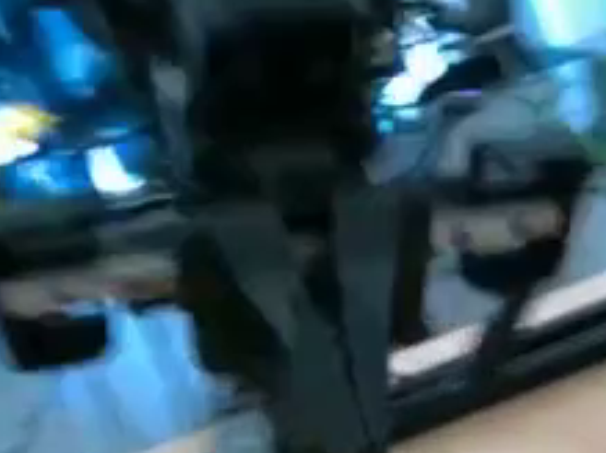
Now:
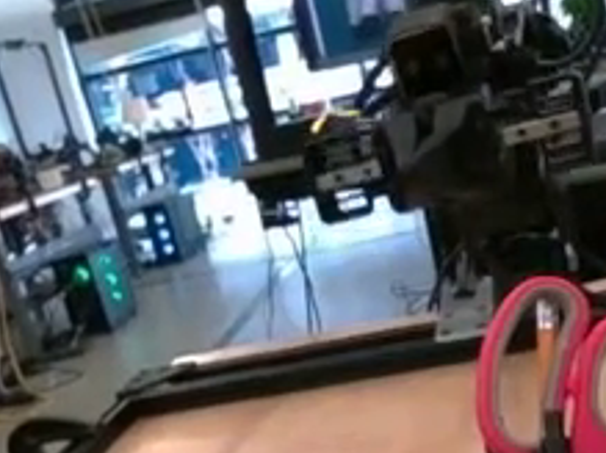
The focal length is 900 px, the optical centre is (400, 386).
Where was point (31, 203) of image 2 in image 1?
out of view
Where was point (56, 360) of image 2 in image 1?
out of view
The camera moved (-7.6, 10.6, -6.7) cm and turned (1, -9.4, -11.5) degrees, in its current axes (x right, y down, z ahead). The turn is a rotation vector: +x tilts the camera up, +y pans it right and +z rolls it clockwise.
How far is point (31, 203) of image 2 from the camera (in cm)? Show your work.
Match in image 1: out of view, so can't triangulate
Estimated depth ≈ 447.2 cm
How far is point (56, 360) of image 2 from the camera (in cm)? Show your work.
Match in image 1: out of view, so can't triangulate
Estimated depth ≈ 435.6 cm
